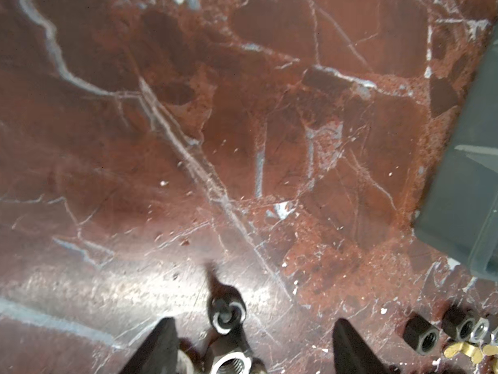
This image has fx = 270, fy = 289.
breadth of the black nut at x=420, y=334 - 1.2 inches
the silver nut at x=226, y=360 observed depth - 6.0 inches
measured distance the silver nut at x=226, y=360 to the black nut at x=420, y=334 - 6.1 inches
